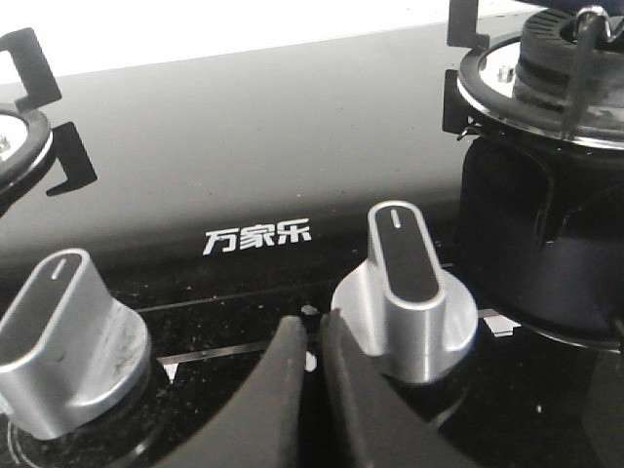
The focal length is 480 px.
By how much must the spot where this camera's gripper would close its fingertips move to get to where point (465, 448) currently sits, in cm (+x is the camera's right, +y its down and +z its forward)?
(4.0, 2.7, 0.8)

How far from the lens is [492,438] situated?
12.6 centimetres

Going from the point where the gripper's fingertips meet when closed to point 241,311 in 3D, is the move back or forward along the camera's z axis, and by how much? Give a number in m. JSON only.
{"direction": "forward", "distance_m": 0.056}

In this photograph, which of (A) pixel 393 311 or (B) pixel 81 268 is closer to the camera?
(A) pixel 393 311

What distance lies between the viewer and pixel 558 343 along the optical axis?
14.6cm

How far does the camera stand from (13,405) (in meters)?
0.122

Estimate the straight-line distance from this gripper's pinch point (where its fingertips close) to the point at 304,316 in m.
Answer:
0.050

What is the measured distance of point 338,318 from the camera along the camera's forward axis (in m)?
0.111

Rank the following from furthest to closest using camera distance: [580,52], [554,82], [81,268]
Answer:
[554,82] → [580,52] → [81,268]

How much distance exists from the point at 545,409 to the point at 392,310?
53 mm

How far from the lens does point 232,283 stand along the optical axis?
0.184 metres

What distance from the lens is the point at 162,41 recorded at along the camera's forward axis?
1.690 ft

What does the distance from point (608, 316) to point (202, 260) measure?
0.146 meters

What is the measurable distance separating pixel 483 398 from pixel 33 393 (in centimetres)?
11.8

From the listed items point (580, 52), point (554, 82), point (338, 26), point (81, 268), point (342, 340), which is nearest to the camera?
point (342, 340)

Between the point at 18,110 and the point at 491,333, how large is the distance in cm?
33.9

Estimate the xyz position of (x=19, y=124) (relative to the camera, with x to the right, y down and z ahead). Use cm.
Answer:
(-19.4, -6.0, 32.2)

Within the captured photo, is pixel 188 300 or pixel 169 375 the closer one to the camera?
pixel 169 375

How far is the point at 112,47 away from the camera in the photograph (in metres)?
0.517

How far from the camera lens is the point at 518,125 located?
0.808 feet

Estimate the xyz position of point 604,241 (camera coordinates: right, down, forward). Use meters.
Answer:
(0.107, 0.010, 0.178)

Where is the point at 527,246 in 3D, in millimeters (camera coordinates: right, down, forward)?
(81, 12, 182)

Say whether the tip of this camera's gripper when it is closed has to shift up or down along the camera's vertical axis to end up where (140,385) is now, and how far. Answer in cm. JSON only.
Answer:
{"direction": "down", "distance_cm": 1.8}

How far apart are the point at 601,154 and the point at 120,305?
8.37 inches

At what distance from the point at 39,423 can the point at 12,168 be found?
195mm

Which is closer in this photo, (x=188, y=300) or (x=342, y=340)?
(x=342, y=340)

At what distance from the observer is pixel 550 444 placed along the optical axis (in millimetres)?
123
